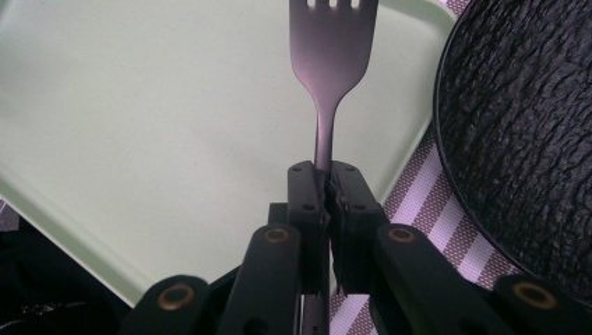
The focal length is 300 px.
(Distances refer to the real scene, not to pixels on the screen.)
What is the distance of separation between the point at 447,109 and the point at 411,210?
0.206 ft

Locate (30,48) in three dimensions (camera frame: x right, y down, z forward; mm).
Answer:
(-238, -107, 271)

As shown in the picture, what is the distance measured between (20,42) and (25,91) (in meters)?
0.048

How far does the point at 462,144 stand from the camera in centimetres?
16.4

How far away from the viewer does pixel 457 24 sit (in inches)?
6.57

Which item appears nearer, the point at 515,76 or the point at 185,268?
the point at 515,76

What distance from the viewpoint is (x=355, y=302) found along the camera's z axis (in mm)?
189

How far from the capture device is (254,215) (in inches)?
8.17

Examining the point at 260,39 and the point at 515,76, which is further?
the point at 260,39

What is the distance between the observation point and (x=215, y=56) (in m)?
0.225

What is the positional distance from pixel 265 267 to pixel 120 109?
0.235 m

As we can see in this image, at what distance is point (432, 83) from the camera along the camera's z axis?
185mm

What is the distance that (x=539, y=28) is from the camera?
16.6 cm

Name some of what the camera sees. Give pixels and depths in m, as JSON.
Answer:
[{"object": "metal fork", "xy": [333, 48], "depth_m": 0.095}, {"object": "textured black plate", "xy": [524, 126], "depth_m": 0.165}, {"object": "pale green tray", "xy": [141, 105], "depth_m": 0.237}]

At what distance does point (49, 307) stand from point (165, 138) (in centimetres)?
16.7

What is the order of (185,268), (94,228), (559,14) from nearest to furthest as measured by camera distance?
(559,14) < (185,268) < (94,228)

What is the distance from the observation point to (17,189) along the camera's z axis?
0.841 feet

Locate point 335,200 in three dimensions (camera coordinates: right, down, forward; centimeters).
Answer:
(1.1, 0.9, 8.4)
